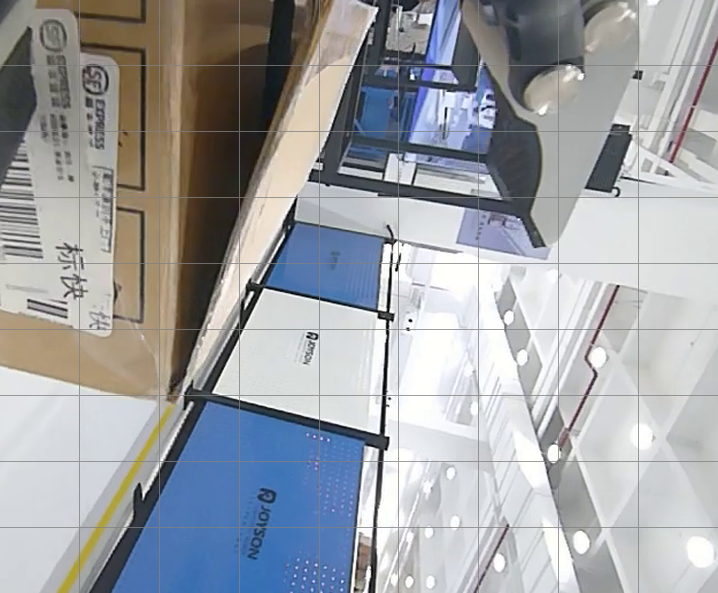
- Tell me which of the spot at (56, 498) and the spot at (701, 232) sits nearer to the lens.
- That would be the spot at (56, 498).
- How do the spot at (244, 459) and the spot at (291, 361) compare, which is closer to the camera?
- The spot at (244, 459) is nearer the lens.
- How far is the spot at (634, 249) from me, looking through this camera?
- It's about 14ft away.
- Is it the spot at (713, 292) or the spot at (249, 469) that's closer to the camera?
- The closer one is the spot at (249, 469).
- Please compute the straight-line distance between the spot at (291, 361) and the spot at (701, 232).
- My estimate is 10ft.
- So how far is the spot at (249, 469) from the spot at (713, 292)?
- 11ft
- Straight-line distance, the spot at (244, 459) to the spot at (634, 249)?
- 10ft
